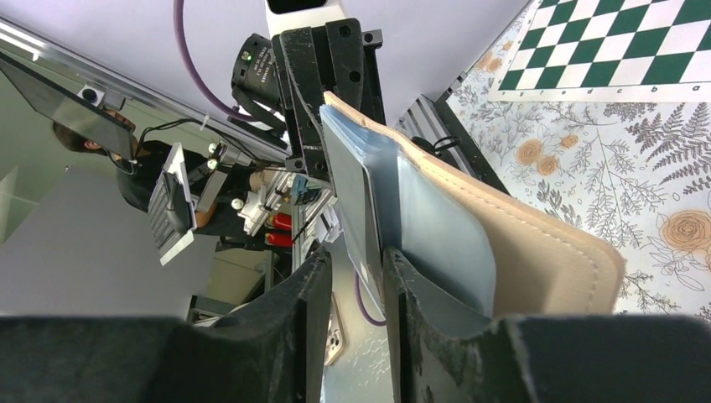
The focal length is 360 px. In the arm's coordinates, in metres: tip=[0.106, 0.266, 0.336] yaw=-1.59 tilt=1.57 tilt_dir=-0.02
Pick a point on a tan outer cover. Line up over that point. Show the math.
Tan outer cover: pixel (558, 268)
Going straight down, the gripper lands at: (368, 254)
Offset right in the image ≈ 0.072 m
Offset up in the image ≈ -0.041 m
Image right, in the arm's axes = (cos(yaw), sin(yaw)) = (cos(-1.59), sin(-1.59)) = (-0.019, -1.000)
Image up, in the arm's axes = (-sin(yaw), cos(yaw)) = (1.000, -0.019)
Move = offset right · image right + offset up · image up = 0.072 · (-0.019, -1.000) + (-0.041) · (1.000, -0.019) = (-0.042, -0.071) m
New position = tip + move = (0.106, 0.266) + (-0.042, -0.071) = (0.064, 0.195) m
Distance to move = √((-0.042)² + (-0.071)²) = 0.082 m
Lined up already (within 0.02 m)? 0.082 ≥ 0.02, so no
